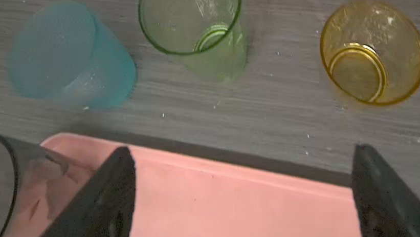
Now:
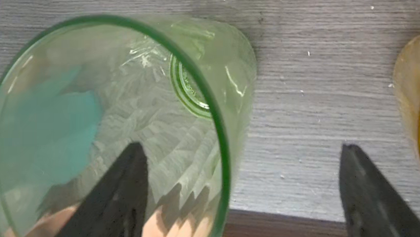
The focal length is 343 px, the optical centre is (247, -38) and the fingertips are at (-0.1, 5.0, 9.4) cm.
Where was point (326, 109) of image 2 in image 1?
[285, 86]
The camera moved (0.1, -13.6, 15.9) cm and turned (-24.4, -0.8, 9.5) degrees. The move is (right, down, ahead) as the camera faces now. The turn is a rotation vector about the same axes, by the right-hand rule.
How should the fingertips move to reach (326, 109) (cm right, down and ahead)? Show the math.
In image 1: (285, 86)
Lens distortion: small
With the camera's turn undone = (285, 86) rotated by (24.4, 0.8, -9.5) degrees = (295, -72)
Disparity in y = -72 - 109 = -181 px
Pixels from centre = -72 - (-38) = -34 px
Depth = (focal length * move down - pixels from centre * move ahead) / disparity = (343 * (-13.6) - (-34) * 15.9) / (-181) = (-4664.8 - (-540.6)) / (-181) = -4124.2 / (-181) = 22.8 cm
Right of the camera ≈ 5.3 cm
Down from the camera ≈ 9.1 cm
From the fingertips = (right, down, depth) - fingertips = (5.3, 9.1, 22.8) - (-0.1, 5.0, 9.4) = (5.4, 4.1, 13.4) cm
Between the fingers? no
